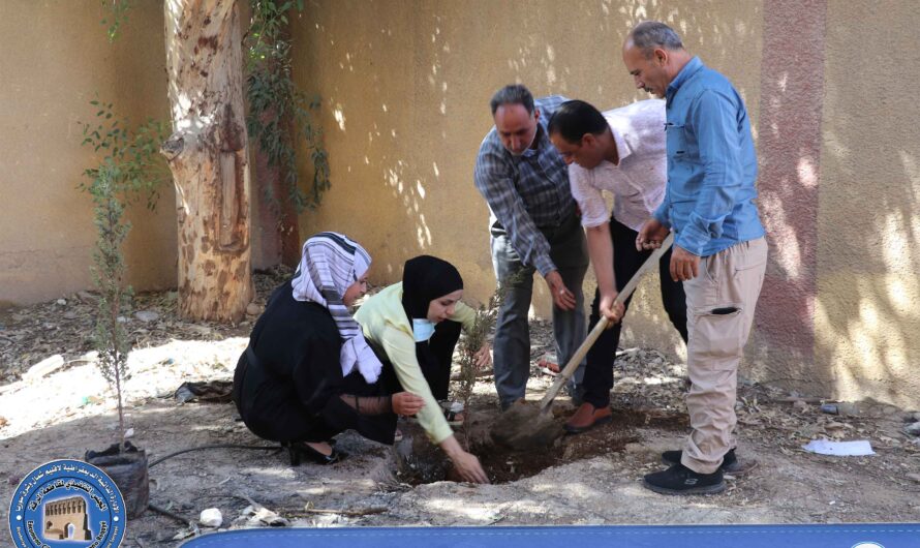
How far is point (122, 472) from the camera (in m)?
3.20
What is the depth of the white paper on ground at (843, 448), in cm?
396.1
